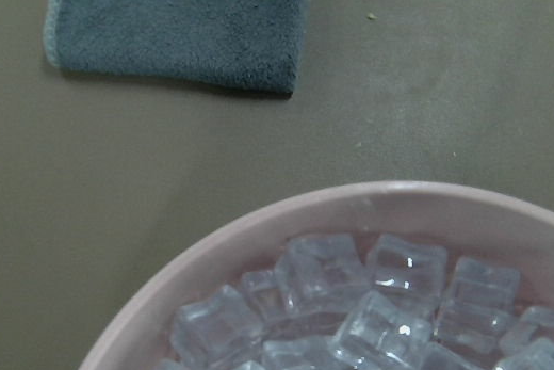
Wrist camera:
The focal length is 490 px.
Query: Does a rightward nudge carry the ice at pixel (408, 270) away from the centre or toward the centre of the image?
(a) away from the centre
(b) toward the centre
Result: a
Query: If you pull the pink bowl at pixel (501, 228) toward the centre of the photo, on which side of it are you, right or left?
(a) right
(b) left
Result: b
